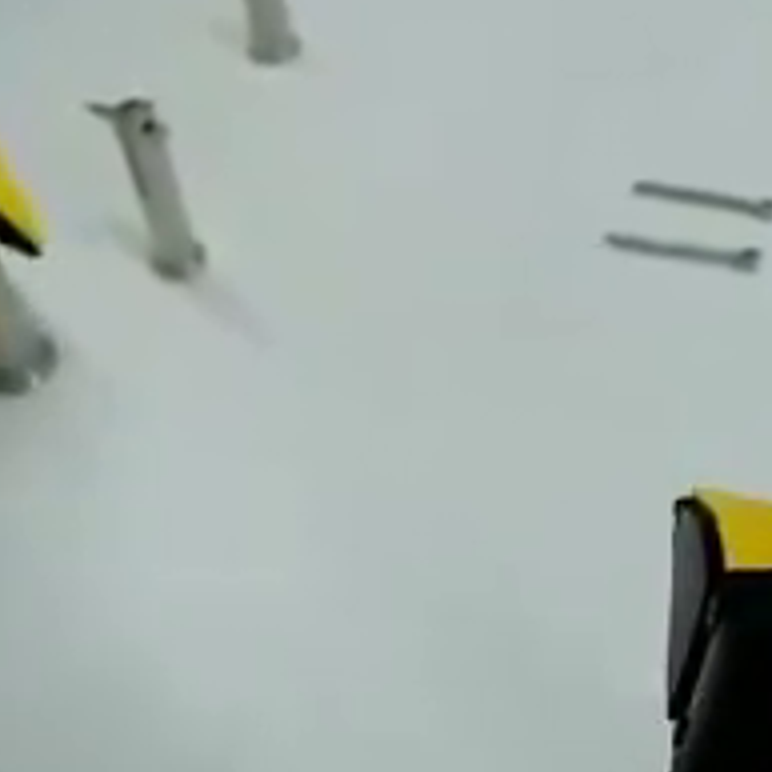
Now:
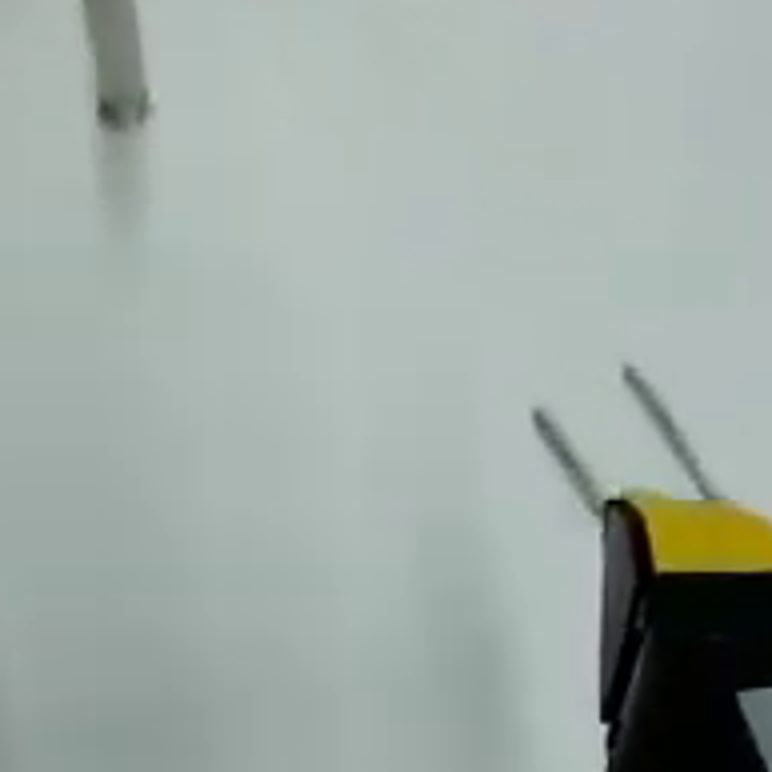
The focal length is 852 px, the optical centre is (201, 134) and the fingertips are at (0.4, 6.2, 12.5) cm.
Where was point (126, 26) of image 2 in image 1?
[168, 182]
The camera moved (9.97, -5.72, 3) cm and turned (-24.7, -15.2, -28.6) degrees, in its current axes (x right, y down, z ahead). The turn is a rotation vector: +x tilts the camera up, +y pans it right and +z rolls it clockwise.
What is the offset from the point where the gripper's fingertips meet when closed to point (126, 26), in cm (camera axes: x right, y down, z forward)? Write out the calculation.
Same point in image 1: (168, 182)
Lens distortion: small
Corrected for the turn = (168, 182) rotated by (24.7, 15.2, 28.6) degrees = (474, -154)
Disparity in x = 474 − 126 = 348 px
Pixels from centre = 474 − 201 = 273 px
Depth = (focal length × move right − pixels from centre × move ahead) ÷ disparity = (852 × 9.97 − 273 × 3) ÷ 348 = (8494.44 − 819) ÷ 348 = 7675.44 ÷ 348 = 22.1 cm
Right of the camera = (x − centre x) × depth ÷ focal length = (126 − 201) × 22.1 ÷ 852 = -1.9 cm
Down from the camera = (y − centre y) × depth ÷ focal length = (26 − 134) × 22.1 ÷ 852 = -2.8 cm
From the fingertips = (right, down, depth) − fingertips = (-1.9, -2.8, 22.1) − (0.4, 6.2, 12.5) = (-2.3, -9.0, 9.6) cm
Would the fingertips close on that exact spot? no
